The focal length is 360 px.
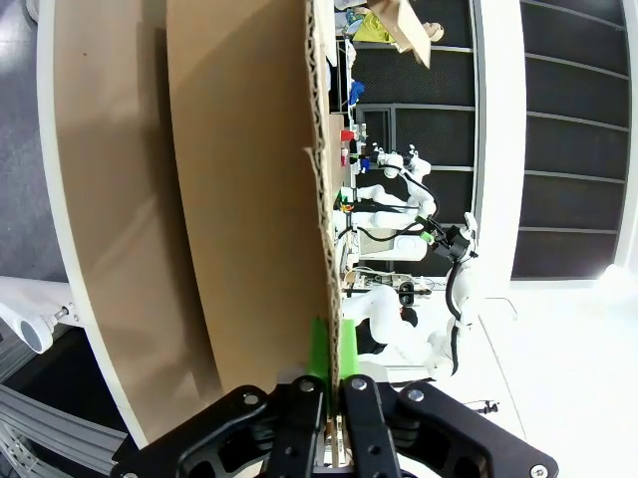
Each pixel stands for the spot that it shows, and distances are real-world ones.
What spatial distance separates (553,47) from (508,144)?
1823mm

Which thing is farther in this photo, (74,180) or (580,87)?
(580,87)

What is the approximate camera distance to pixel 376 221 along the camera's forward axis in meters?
2.518

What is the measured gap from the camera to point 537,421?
258.5 cm

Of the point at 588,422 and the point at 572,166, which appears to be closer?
the point at 588,422

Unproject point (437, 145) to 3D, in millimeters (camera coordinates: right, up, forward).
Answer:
(1740, 1453, 4993)

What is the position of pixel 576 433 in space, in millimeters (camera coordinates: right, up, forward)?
(2296, -1686, 2301)

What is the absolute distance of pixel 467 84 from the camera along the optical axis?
14.882ft

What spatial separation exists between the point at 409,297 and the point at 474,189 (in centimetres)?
339.6

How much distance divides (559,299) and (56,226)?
6.129m

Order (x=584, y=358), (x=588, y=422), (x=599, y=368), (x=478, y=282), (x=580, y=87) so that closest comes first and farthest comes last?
1. (x=478, y=282)
2. (x=588, y=422)
3. (x=599, y=368)
4. (x=584, y=358)
5. (x=580, y=87)

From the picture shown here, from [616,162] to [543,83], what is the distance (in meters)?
1.971

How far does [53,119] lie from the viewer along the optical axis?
136 millimetres

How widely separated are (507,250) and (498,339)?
1724mm

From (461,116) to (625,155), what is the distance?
10.495ft

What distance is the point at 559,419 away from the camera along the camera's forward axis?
253.0cm

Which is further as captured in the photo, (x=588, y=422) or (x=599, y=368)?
(x=599, y=368)

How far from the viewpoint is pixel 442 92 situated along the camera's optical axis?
15.253 feet

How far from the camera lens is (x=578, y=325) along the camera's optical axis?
3.991 meters

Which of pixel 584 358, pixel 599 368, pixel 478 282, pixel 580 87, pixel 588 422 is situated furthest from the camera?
pixel 580 87

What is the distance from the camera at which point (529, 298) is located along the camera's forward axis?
495.4cm

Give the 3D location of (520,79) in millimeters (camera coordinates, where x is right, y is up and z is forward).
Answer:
(2874, 2355, 4202)

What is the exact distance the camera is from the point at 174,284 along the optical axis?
0.853ft
